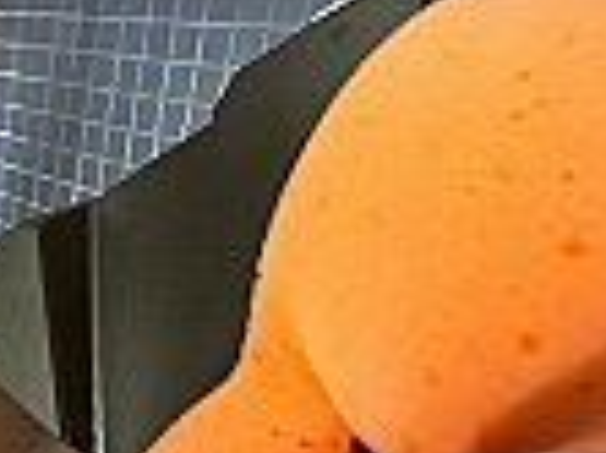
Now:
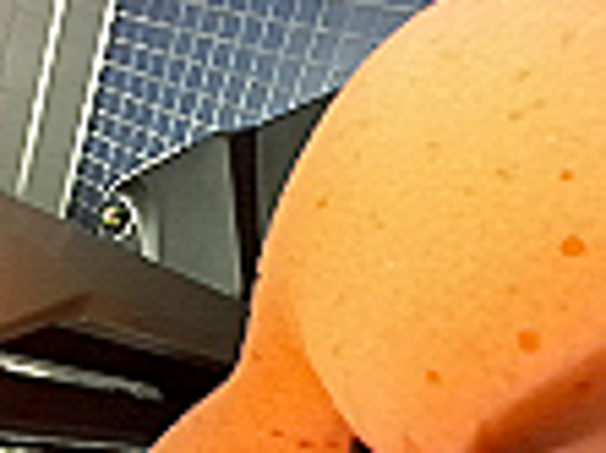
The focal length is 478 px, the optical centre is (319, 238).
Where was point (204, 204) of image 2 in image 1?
[14, 324]
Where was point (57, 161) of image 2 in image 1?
out of view
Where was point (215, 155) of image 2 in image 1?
[21, 254]
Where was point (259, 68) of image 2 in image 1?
[139, 117]
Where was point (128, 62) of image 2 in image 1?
[1, 126]
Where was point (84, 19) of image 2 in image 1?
out of view
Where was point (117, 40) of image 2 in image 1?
out of view
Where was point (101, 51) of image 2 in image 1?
out of view
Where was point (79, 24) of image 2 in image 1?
out of view
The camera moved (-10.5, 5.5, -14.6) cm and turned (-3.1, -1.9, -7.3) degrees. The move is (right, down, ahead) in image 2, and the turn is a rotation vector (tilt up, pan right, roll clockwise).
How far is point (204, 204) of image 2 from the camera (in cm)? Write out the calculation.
Match in image 1: (14, 324)
Lens distortion: small
Corrected for the turn = (14, 324) rotated by (3.1, 1.9, 7.3) degrees = (31, 259)
Shift in x = 31 - 204 = -173 px
Pixels from centre = 31 - 319 = -288 px
Depth = (focal length * move right - pixels from centre * move ahead) / shift = (478 * (-10.5) - (-288) * (-14.6)) / (-173) = (-5019 - 4204.8) / (-173) = -9223.8 / (-173) = 53.3 cm
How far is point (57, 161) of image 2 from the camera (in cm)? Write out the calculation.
Match in image 1: out of view, so can't triangulate
Depth by eye ~ 101.8 cm
